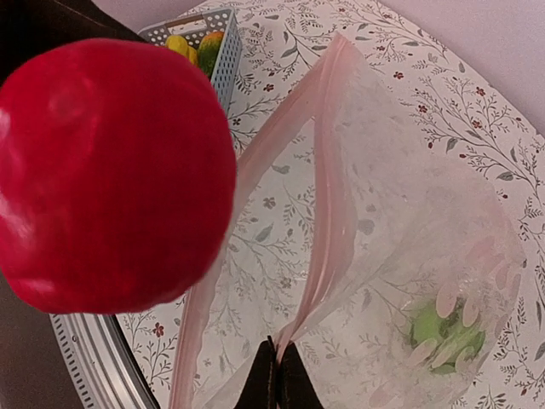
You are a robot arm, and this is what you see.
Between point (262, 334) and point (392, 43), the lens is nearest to point (262, 334).
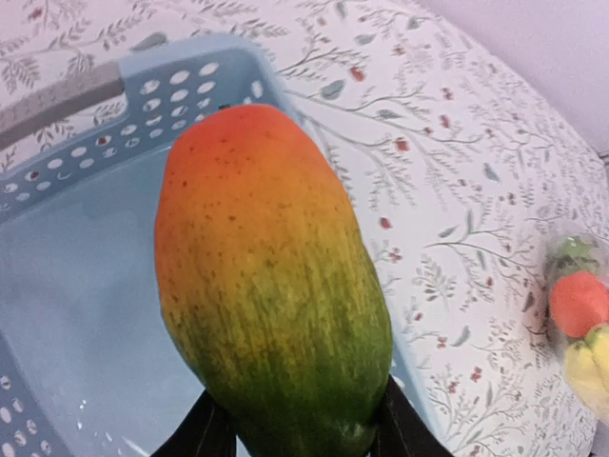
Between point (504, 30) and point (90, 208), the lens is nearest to point (90, 208).
